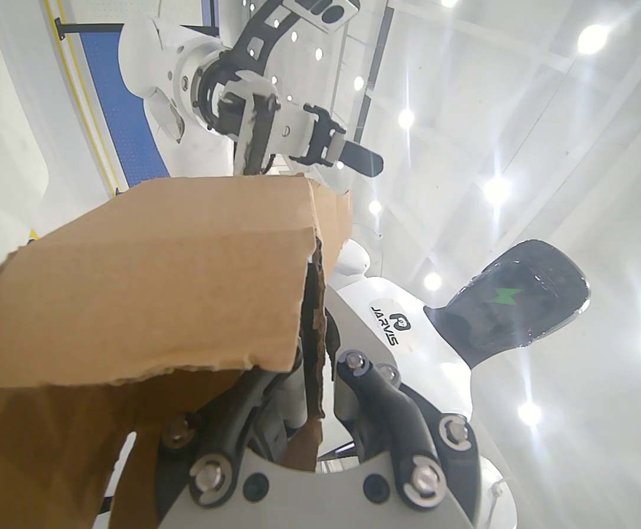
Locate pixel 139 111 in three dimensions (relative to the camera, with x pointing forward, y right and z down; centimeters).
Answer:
(257.0, -164.5, -139.2)

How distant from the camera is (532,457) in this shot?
3089mm

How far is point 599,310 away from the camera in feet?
8.100

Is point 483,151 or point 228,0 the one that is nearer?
point 483,151

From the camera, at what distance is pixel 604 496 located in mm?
2411

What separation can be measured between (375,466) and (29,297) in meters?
0.097

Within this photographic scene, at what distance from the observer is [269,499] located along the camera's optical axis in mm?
52

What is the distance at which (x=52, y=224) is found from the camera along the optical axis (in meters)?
1.619

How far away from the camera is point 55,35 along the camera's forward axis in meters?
1.926

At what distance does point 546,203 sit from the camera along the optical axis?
3031 mm

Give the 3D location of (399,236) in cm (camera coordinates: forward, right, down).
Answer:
(514.0, 142.8, -50.1)

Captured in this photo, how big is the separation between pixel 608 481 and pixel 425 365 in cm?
397.2

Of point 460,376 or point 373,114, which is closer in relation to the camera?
point 460,376

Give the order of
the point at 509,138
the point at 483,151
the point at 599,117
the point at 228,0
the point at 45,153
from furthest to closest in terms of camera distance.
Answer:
the point at 228,0 > the point at 483,151 > the point at 509,138 > the point at 599,117 > the point at 45,153

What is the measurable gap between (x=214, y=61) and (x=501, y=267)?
0.530 m

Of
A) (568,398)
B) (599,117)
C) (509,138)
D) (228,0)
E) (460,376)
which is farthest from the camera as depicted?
(228,0)

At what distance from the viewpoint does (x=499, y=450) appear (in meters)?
3.439

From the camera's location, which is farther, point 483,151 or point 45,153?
point 483,151

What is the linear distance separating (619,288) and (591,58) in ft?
6.841

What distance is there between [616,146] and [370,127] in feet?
12.247

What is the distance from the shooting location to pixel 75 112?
224.6 cm

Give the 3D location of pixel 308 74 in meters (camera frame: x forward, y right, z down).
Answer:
(6.202, -0.257, -4.028)

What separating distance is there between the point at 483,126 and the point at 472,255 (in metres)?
1.658
